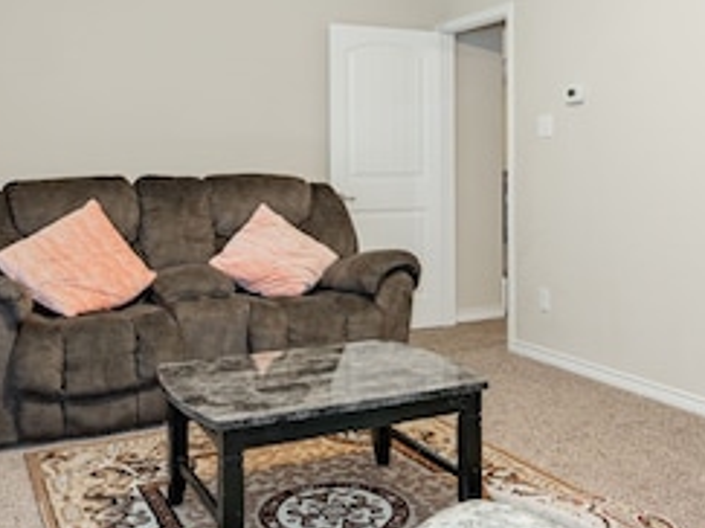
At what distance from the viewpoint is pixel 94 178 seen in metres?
4.53

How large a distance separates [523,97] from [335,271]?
1.55 metres

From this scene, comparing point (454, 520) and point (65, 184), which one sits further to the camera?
point (65, 184)

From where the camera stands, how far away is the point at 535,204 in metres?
4.90

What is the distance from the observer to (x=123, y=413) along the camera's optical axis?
3.72 meters

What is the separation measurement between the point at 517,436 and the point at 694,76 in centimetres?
173

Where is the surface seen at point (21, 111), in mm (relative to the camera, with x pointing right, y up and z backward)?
(-1730, 825, -4790)

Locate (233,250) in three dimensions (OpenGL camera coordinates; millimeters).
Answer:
(-572, 82, -4462)

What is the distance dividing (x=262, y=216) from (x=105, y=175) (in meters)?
0.93

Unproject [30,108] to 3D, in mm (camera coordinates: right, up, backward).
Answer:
(-1692, 844, -4804)

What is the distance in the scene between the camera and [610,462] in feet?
10.6

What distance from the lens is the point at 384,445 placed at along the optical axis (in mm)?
3233

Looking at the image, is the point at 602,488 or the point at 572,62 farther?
the point at 572,62

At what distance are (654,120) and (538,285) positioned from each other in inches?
50.9

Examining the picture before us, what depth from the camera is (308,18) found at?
5.37m

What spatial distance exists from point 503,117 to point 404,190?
1.04 meters

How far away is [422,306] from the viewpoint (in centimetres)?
570

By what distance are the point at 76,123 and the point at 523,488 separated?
323 centimetres

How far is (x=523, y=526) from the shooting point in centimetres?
217

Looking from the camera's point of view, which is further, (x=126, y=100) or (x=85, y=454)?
(x=126, y=100)

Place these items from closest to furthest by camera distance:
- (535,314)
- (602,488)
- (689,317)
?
(602,488) → (689,317) → (535,314)

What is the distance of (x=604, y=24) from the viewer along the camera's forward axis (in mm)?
4223

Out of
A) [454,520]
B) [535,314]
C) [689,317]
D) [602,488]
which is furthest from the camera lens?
[535,314]
